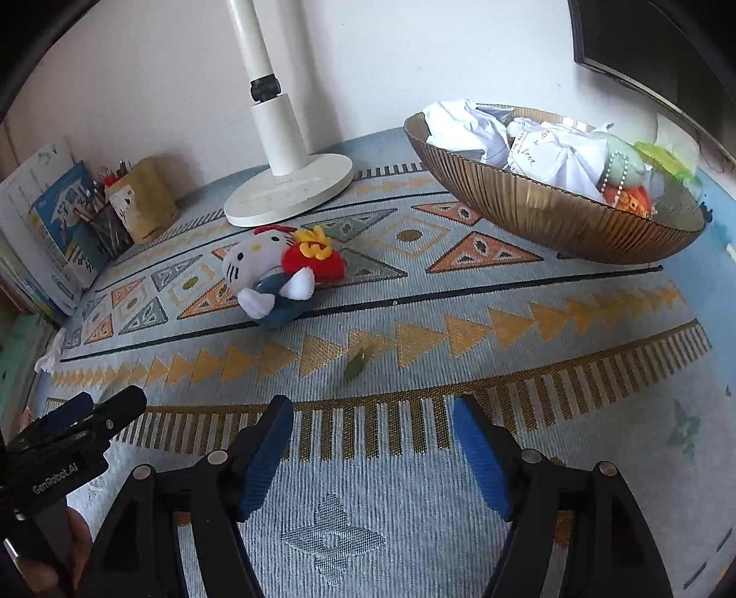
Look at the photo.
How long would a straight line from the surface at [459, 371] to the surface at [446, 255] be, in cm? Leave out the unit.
8.8

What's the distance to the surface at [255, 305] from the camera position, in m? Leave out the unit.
0.135

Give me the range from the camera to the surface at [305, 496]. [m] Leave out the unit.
0.107

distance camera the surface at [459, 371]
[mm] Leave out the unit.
133

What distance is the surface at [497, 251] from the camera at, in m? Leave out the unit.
0.181

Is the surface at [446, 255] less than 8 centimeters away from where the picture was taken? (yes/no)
No.

